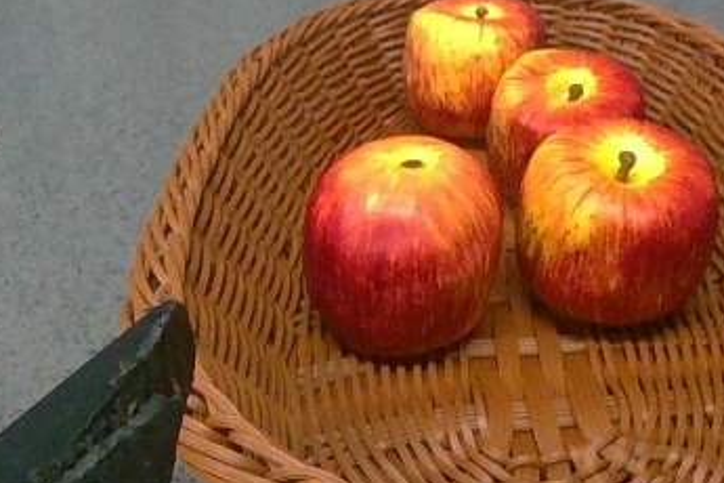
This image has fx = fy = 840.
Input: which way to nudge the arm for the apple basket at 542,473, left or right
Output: right
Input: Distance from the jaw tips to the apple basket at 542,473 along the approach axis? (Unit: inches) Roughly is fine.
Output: approx. 3 inches
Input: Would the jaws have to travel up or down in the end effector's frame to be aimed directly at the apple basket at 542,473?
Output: down
